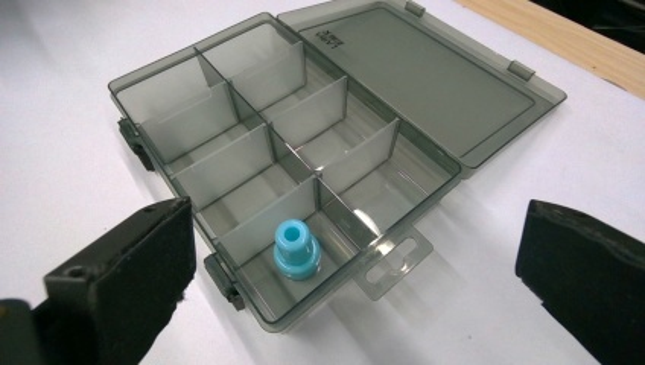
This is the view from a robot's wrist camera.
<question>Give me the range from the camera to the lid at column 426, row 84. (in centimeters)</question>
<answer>27</answer>
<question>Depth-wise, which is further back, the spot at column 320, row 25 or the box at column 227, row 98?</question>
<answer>spot at column 320, row 25</answer>
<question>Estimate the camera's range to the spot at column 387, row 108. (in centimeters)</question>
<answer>21</answer>
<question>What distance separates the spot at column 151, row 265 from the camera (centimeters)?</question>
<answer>6</answer>
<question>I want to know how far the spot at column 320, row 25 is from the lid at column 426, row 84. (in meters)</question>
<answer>0.11</answer>
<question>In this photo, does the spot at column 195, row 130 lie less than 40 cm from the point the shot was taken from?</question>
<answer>Yes.</answer>
